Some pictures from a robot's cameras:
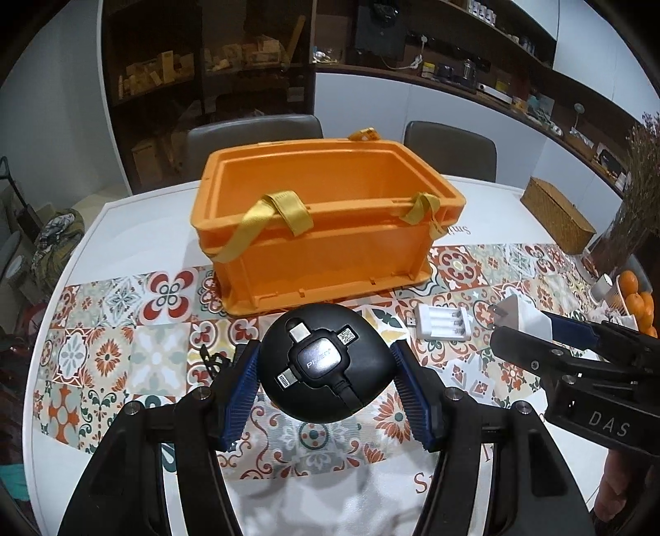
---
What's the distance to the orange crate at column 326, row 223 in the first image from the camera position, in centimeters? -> approximately 23.1cm
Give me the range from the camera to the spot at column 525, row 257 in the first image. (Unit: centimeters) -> approximately 43.0cm
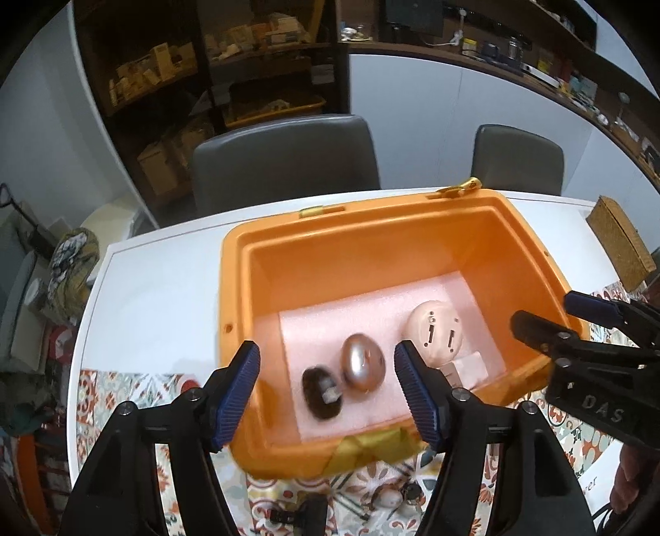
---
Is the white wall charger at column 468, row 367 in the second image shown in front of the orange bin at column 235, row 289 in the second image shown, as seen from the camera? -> no
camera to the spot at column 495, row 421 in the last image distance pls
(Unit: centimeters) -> approximately 6.1cm
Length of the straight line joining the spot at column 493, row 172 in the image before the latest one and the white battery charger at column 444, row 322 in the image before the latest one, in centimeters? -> approximately 68.2cm
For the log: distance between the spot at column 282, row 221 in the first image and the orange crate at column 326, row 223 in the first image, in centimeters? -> approximately 4.3cm
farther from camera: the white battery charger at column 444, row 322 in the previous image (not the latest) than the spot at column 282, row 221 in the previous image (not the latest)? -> yes
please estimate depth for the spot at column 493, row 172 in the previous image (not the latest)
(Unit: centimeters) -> approximately 66.3cm
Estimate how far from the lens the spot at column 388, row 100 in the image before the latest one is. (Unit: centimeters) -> approximately 79.4cm
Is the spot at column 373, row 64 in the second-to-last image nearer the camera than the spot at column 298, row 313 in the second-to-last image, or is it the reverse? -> the spot at column 298, row 313 in the second-to-last image
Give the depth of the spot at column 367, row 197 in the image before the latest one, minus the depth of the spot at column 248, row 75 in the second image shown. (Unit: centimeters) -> -40.6cm
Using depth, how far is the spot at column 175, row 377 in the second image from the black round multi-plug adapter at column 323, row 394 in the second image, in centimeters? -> approximately 20.8cm
